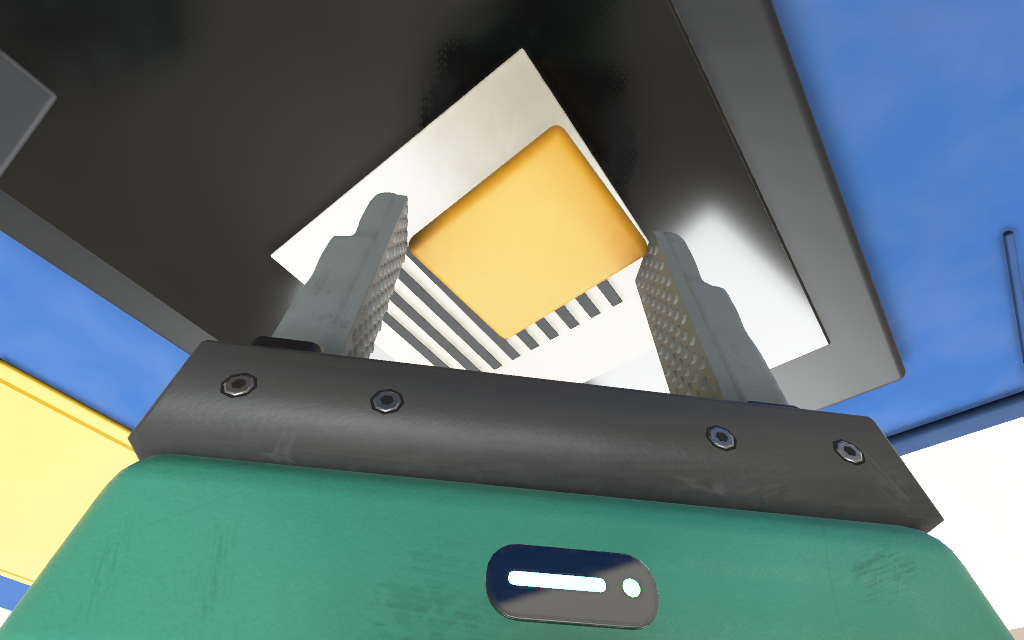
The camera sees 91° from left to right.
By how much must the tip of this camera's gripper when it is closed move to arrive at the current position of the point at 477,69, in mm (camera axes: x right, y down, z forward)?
(-16, -57, 3)

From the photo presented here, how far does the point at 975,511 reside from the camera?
1.168ft

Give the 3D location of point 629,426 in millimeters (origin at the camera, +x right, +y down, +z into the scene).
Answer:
(18, 16, 75)

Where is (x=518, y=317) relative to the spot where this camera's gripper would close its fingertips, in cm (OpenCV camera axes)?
(-0.3, 2.5, 1.0)

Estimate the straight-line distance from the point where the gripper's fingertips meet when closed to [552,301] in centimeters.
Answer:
2.2

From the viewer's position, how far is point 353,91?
6.71 inches

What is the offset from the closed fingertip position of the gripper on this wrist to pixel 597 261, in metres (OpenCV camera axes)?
(0.022, 0.007, -0.005)

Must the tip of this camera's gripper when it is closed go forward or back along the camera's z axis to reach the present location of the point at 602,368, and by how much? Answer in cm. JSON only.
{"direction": "forward", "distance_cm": 8.2}

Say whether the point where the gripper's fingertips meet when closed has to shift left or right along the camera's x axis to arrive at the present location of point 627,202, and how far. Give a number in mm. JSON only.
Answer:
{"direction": "right", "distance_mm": 40}

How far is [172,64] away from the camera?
0.545ft

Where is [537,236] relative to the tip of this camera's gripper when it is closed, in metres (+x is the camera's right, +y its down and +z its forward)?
(0.003, 0.000, -0.010)

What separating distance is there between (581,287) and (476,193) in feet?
0.15

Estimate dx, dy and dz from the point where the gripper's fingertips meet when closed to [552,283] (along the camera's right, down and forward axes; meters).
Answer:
(0.008, 0.014, 0.001)

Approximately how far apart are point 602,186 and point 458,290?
0.06 m

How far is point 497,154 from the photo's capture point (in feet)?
0.59

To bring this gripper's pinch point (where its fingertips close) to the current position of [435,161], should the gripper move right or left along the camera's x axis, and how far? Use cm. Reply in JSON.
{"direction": "left", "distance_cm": 3.3}

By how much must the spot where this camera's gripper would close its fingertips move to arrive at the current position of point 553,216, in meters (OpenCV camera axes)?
(0.007, -0.005, -0.014)

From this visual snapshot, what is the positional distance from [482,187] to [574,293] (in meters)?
0.05

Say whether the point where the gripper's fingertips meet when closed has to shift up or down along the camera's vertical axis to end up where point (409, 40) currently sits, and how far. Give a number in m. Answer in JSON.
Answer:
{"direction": "up", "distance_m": 0.064}

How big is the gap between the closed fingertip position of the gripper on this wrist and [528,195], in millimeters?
21
